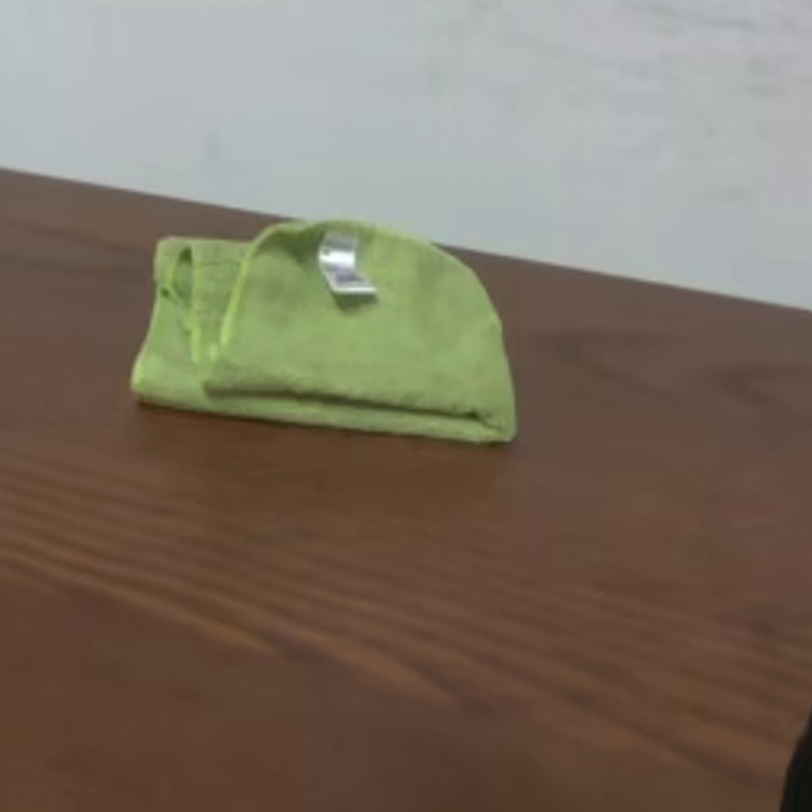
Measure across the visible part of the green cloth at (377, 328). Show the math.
Actual size ≈ 15.7 cm
Opposite edges: (158, 305), (499, 341)
Size in pixels = sqrt((499 - 158)^2 + (341 - 305)^2) = 343 px
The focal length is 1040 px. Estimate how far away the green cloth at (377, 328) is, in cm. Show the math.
Depth = focal length * actual size / size in pixels = 1040 * 15.7 / 343 = 47.6 cm
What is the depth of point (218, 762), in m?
0.303
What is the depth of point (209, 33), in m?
0.658
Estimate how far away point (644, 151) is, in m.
0.609
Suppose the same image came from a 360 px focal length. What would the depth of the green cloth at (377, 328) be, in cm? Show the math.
Depth = focal length * actual size / size in pixels = 360 * 15.7 / 343 = 16.5 cm
